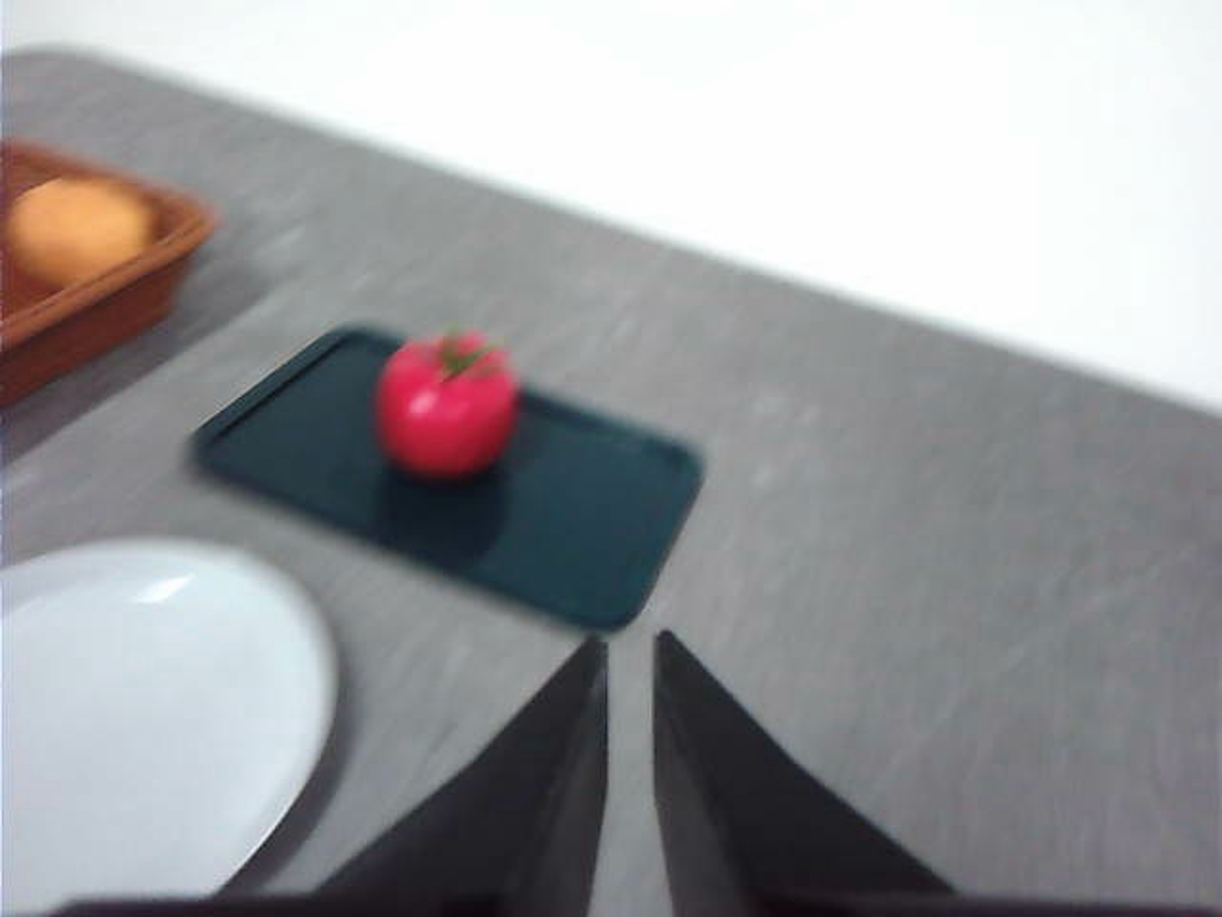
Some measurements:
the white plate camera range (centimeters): 37.3
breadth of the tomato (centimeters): 7.5
